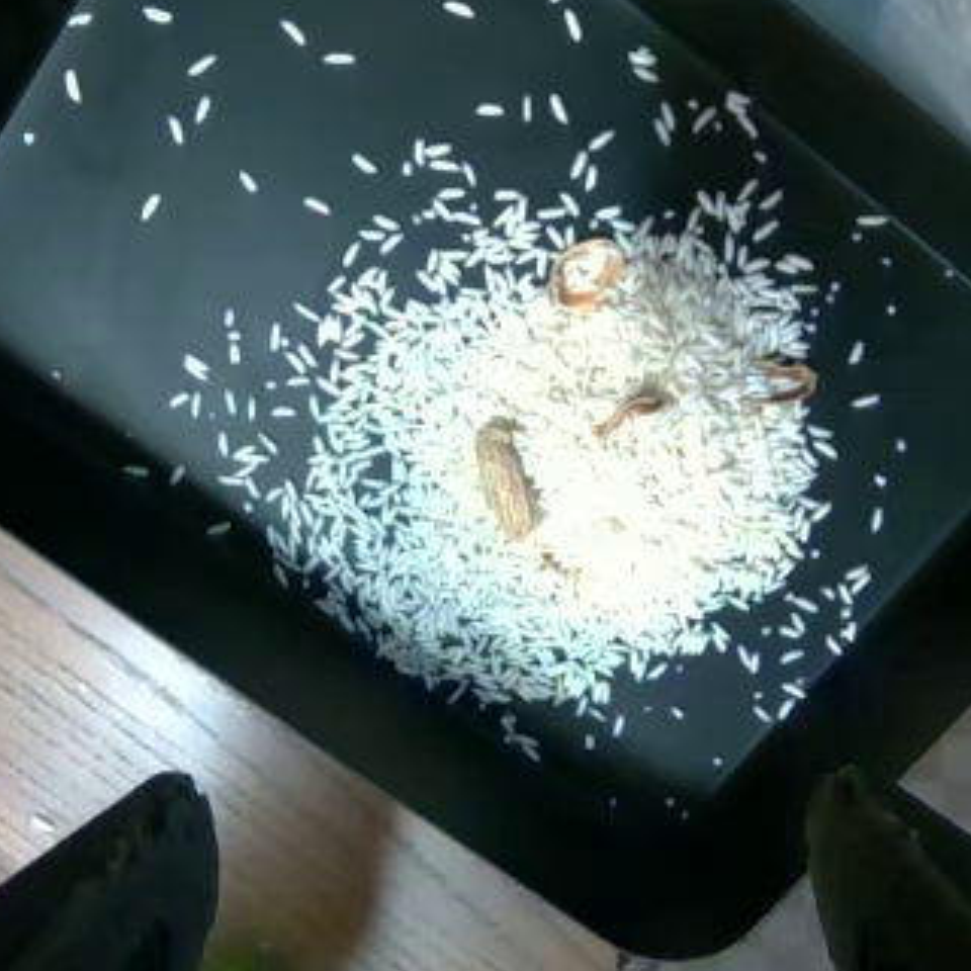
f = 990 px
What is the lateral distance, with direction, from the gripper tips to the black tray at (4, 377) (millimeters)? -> From here, 127 millimeters to the left.
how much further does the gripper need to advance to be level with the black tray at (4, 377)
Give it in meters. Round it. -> Around 0.17 meters to go.
